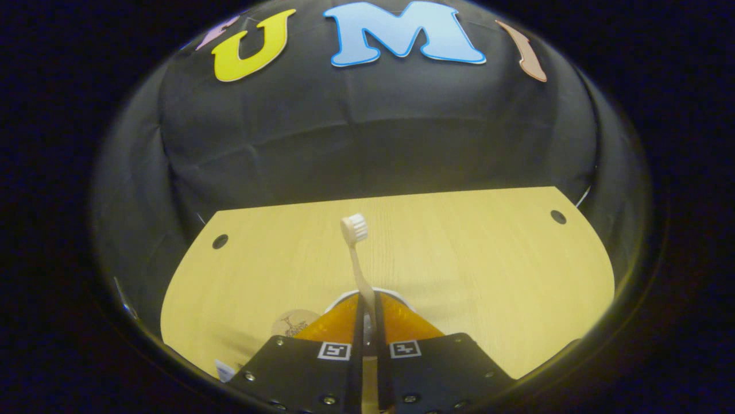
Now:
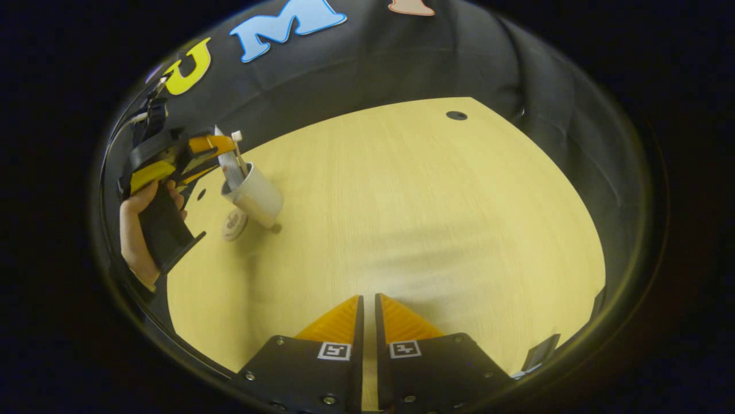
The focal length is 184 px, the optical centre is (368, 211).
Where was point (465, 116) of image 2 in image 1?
[564, 219]
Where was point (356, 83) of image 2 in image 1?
[471, 152]
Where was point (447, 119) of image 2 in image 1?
[551, 220]
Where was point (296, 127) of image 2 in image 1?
[379, 189]
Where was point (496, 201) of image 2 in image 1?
out of view
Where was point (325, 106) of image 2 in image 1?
[427, 171]
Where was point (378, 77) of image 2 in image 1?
[493, 151]
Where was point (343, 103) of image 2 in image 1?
[448, 173]
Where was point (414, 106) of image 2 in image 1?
[520, 195]
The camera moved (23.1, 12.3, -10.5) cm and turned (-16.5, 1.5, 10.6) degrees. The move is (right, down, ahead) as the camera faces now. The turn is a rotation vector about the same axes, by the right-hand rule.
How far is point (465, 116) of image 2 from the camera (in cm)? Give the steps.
Match in image 1: (564, 219)
Lens distortion: too large to triangulate
Depth ≈ 36.2 cm
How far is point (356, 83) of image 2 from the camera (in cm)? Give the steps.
Match in image 1: (471, 152)
Lens distortion: too large to triangulate
Depth ≈ 42.0 cm
